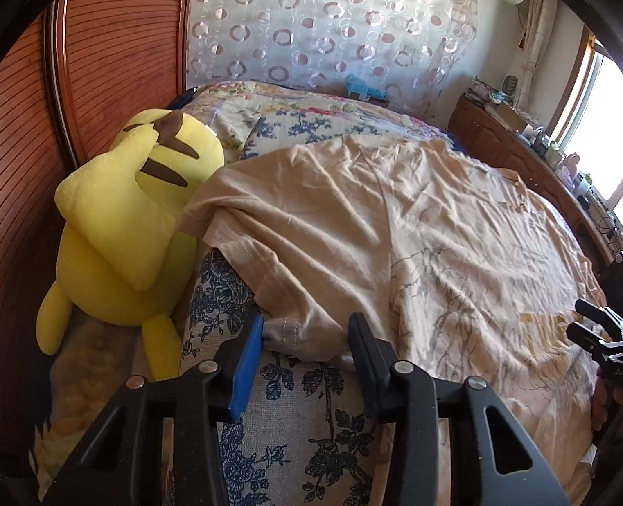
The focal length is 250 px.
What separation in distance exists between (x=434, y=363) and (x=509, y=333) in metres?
0.089

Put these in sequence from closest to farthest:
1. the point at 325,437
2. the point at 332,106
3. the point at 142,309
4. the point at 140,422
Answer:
the point at 140,422 < the point at 325,437 < the point at 142,309 < the point at 332,106

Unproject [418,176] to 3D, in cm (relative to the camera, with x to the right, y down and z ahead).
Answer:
(11.8, -8.4, 25.2)

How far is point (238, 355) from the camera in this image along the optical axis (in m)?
0.083

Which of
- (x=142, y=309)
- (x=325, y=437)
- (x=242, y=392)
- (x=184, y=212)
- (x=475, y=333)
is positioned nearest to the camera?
(x=242, y=392)

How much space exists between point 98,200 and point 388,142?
35.0 centimetres

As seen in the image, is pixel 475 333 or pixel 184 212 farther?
pixel 184 212

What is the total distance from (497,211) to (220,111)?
90.7cm

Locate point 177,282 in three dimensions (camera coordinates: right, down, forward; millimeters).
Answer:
(-179, 39, 303)

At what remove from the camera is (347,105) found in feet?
3.611

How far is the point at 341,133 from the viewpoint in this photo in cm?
28.4

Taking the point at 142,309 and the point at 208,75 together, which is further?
the point at 208,75

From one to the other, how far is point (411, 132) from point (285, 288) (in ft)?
4.074

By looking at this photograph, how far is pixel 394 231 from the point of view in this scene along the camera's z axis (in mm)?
188

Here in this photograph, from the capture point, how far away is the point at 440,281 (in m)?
0.166

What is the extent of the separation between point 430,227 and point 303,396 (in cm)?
16.7

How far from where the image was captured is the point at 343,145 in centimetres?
25.5

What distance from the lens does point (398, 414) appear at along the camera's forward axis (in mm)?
62

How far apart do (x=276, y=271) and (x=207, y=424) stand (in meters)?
0.093

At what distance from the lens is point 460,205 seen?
0.240 meters

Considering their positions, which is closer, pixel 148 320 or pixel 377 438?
pixel 377 438

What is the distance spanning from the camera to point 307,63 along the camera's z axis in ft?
4.948

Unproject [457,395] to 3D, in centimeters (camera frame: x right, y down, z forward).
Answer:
(4.8, 4.6, 6.3)
